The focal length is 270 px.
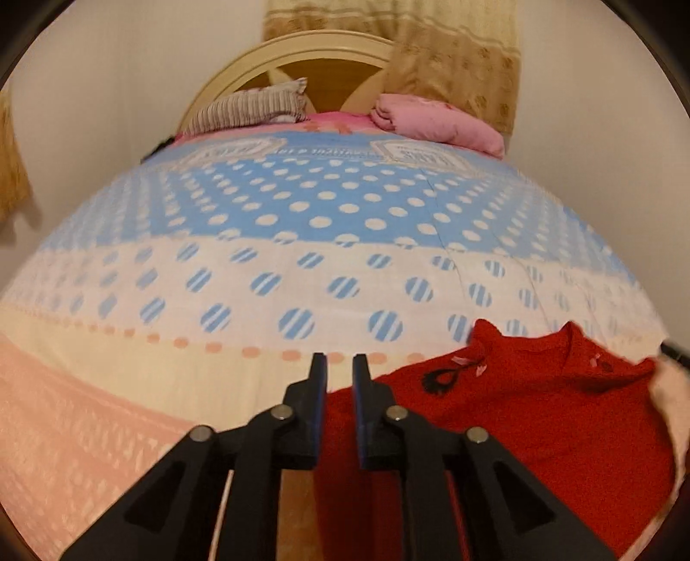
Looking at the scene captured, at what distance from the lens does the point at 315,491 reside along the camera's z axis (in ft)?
0.405

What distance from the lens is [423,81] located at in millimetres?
1022

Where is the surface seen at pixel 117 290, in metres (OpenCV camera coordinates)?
(-0.258, -0.004, 0.230)

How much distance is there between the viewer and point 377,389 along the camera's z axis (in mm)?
90

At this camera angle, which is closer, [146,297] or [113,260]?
[146,297]

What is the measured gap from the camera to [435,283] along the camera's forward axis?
0.852ft

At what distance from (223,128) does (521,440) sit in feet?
4.652

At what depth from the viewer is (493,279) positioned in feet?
0.898

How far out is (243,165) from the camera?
53.9cm

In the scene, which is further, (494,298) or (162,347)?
(494,298)

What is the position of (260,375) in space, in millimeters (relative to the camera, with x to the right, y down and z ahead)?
(-57, 60, 183)

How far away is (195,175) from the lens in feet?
1.707

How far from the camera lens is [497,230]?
37.2 centimetres

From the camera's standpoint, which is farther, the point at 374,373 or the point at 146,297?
the point at 146,297

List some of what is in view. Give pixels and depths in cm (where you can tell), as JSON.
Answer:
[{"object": "pink pillow", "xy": [440, 123], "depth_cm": 83.3}, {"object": "cream headboard", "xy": [319, 52]}, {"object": "small red knit garment", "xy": [518, 414], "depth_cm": 15.1}, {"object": "bedspread", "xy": [302, 268], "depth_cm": 26.9}, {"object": "striped pillow", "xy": [255, 106], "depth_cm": 97.4}]

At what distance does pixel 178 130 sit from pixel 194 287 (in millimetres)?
1682

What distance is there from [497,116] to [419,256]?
5.144 ft

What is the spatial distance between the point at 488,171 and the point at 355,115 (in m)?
0.822
